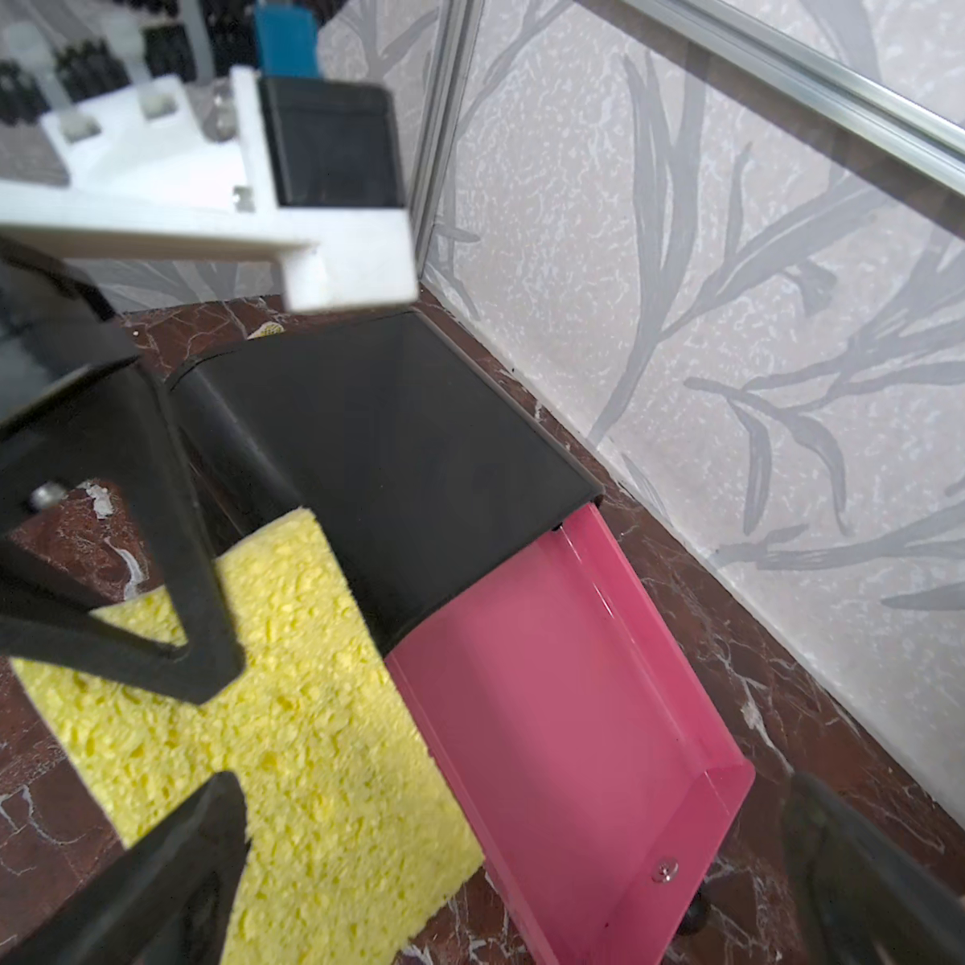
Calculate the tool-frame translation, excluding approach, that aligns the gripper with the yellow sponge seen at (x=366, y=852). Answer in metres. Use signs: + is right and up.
[-0.041, -0.067]
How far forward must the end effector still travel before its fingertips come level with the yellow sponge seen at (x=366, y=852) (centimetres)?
3.1
